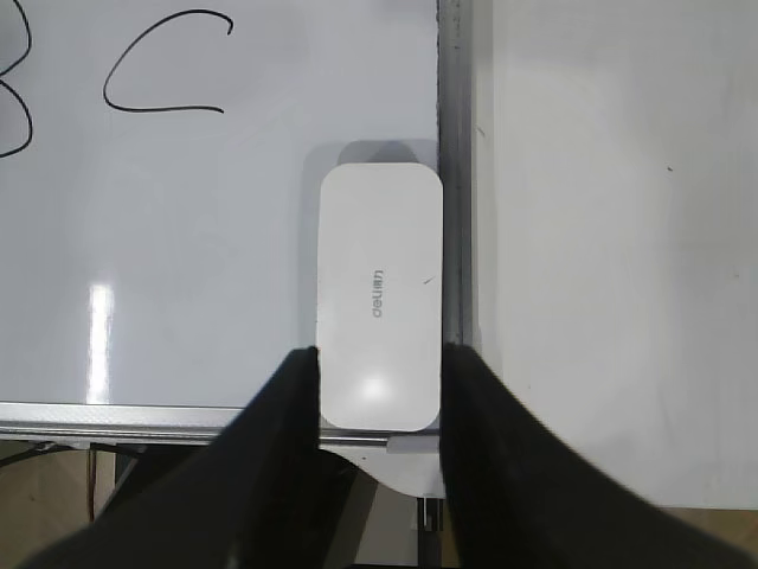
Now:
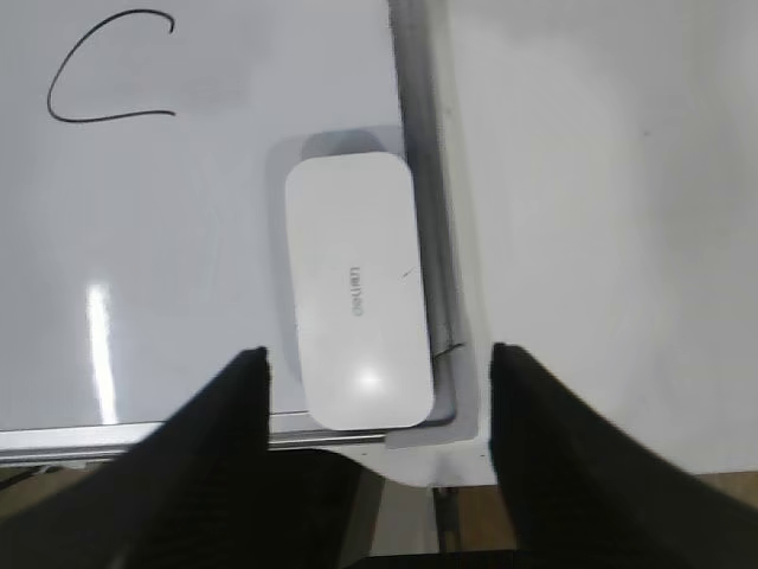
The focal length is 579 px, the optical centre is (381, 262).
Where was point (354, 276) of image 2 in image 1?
[377, 279]
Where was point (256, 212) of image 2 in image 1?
[288, 211]
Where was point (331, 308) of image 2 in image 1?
[351, 308]
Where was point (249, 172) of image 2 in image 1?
[286, 172]
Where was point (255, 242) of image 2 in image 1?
[284, 239]
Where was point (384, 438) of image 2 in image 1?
[386, 442]
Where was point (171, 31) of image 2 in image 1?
[228, 32]
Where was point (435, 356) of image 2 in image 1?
[448, 367]
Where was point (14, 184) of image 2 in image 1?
[63, 163]
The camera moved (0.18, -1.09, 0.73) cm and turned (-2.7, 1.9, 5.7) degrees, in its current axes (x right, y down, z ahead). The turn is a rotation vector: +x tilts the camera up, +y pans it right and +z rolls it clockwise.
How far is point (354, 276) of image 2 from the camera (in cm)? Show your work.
In image 1: (377, 279)
Lens distortion: small
Without the rotation = (377, 279) rotated by (2.7, -1.9, -5.7) degrees = (358, 253)
Shift in y = 253 - 276 = -23 px
Pixels from centre = 253 - 262 = -9 px
Depth = (focal length * move down - pixels from centre * move ahead) / shift = (579 * (-1.09) - (-9) * 0.73) / (-23) = (-631.11 - (-6.57)) / (-23) = -624.54 / (-23) = 27.2 cm
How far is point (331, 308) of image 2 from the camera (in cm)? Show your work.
In image 1: (351, 308)
Lens distortion: small
Without the rotation = (351, 308) rotated by (2.7, -1.9, -5.7) degrees = (335, 284)
Shift in y = 284 - 308 = -24 px
Pixels from centre = 284 - 262 = 22 px
Depth = (focal length * move down - pixels from centre * move ahead) / shift = (579 * (-1.09) - 22 * 0.73) / (-24) = (-631.11 - 16.06) / (-24) = -647.17 / (-24) = 27.0 cm
